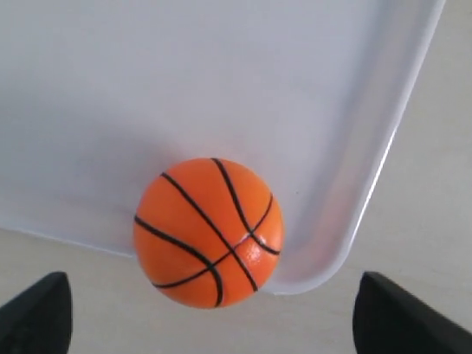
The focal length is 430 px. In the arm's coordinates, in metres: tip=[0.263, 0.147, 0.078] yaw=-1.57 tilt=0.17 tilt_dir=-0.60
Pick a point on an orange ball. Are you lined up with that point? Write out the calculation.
Orange ball: at (208, 233)
Where the gripper would land: (208, 268)
Offset right in the image ≈ 0.000 m
Offset up in the image ≈ 0.012 m
Image right, in the arm's axes = (cos(yaw), sin(yaw)) = (cos(-1.57), sin(-1.57)) = (0.001, -1.000)
Image up, in the arm's axes = (-sin(yaw), cos(yaw)) = (1.000, 0.001)
Move = offset right · image right + offset up · image up = 0.000 · (0.001, -1.000) + 0.012 · (1.000, 0.001) = (0.012, 0.000) m
Target = tip + move = (0.263, 0.147) + (0.012, 0.000) = (0.275, 0.147) m
Length of the move = √(0.012² + 0.000²) = 0.012 m
Lined up (within 0.02 m)? 0.012 < 0.02, so yes
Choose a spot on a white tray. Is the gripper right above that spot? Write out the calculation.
White tray: at (74, 99)
Where the gripper would land: (208, 268)
Offset right in the image ≈ -0.054 m
Offset up in the image ≈ 0.053 m
Image right, in the arm's axes = (cos(yaw), sin(yaw)) = (cos(-1.57), sin(-1.57)) = (0.001, -1.000)
Image up, in the arm's axes = (-sin(yaw), cos(yaw)) = (1.000, 0.001)
Move = offset right · image right + offset up · image up = -0.054 · (0.001, -1.000) + 0.053 · (1.000, 0.001) = (0.053, 0.054) m
Target = tip + move = (0.263, 0.147) + (0.053, 0.054) = (0.316, 0.201) m
Length of the move = √(0.053² + 0.054²) = 0.076 m
Lined up (within 0.02 m)? 0.076 ≥ 0.02, so no
